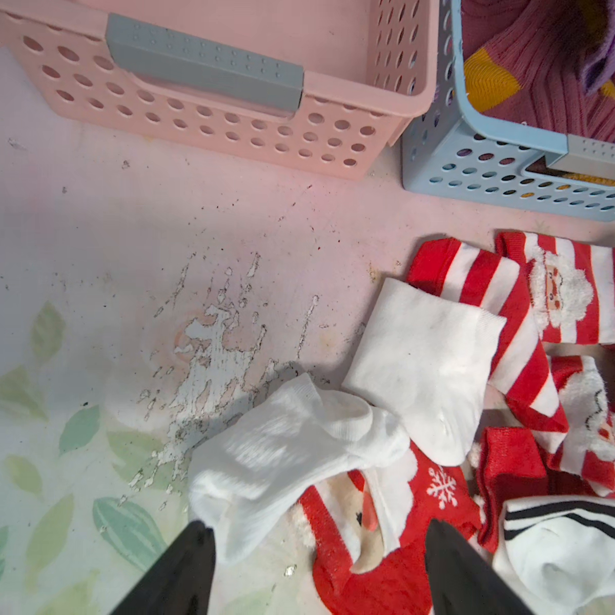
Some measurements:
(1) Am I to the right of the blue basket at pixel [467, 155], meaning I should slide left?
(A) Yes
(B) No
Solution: B
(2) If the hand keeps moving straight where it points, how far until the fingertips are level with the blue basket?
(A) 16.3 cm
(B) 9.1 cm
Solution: A
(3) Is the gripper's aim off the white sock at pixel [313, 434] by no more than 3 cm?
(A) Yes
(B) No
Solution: B
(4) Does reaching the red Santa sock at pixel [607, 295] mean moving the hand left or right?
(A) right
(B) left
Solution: A
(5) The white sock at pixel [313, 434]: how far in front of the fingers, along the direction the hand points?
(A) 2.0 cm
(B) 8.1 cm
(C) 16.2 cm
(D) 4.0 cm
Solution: B
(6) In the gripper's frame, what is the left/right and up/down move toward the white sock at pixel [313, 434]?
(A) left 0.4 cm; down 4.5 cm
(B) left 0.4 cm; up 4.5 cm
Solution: A
